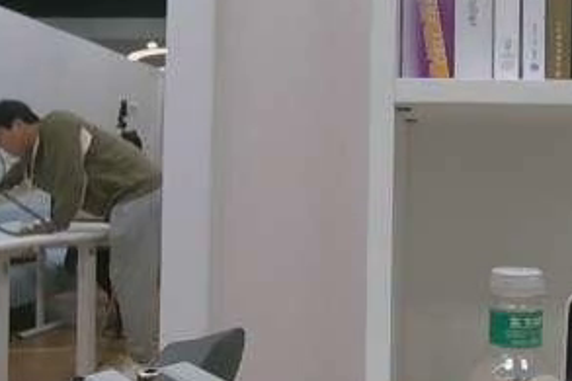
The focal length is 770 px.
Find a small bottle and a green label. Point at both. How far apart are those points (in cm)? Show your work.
Small bottle: at (514, 376), depth ≈ 56.5 cm
Green label: at (514, 327), depth ≈ 57.3 cm
Gap across the image ≈ 3.4 cm
Depth gap = 57.3 - 56.5 = 0.8 cm
Total distance = sqrt(gap across the image^2 + depth gap^2) = sqrt(3.4^2 + 0.8^2) = 3.5 cm
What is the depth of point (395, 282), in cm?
61.9
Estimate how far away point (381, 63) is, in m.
0.563
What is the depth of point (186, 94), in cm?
82.5
